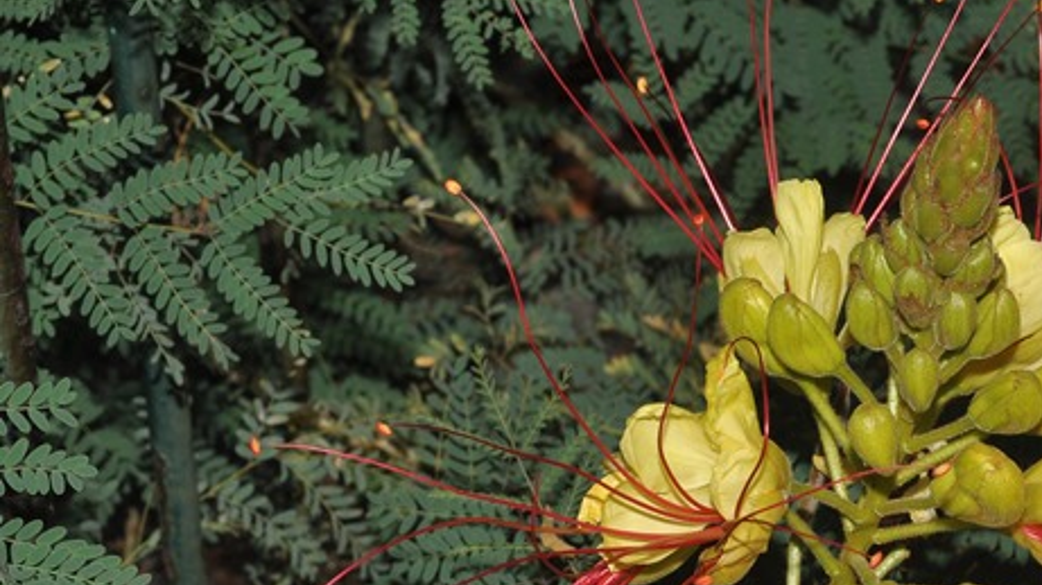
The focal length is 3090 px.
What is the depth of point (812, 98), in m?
0.645
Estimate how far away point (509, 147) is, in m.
0.692
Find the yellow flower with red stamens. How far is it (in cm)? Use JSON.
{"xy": [692, 486], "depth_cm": 51.1}
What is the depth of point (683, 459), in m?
0.510
